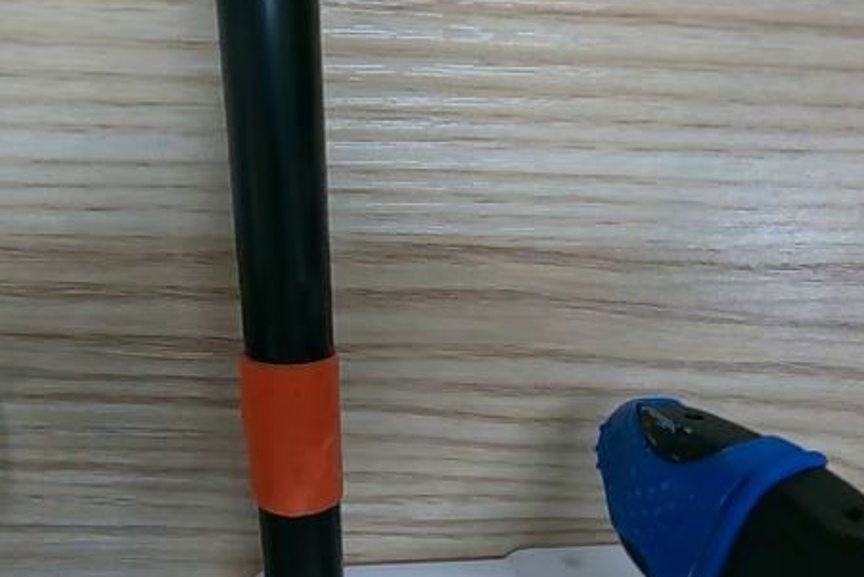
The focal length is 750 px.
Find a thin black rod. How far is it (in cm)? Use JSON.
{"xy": [274, 173], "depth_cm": 8.4}
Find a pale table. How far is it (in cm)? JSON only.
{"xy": [658, 173], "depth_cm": 12.0}
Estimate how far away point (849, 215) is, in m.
0.127
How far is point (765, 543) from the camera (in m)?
0.082
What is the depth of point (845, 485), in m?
0.080
